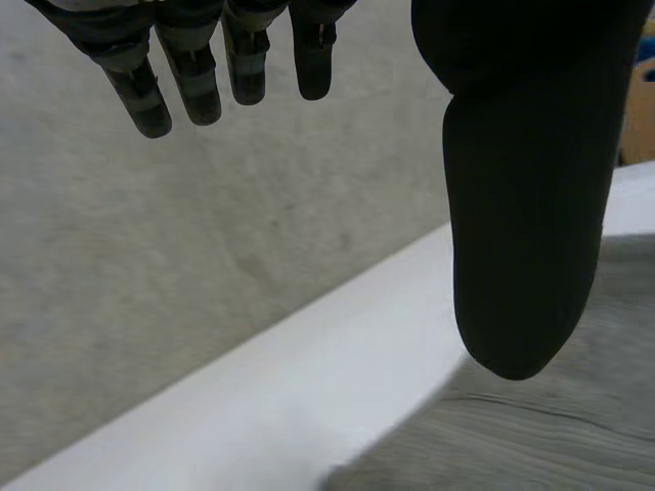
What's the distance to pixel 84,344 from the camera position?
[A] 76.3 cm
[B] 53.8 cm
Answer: B
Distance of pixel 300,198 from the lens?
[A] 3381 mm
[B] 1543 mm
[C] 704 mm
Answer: C
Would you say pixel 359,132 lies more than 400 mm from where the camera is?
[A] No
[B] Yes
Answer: B
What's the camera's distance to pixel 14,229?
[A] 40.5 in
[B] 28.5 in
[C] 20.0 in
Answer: C
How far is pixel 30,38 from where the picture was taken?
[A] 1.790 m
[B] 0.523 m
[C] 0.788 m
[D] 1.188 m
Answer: B
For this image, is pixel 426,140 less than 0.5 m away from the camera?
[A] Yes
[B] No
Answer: B
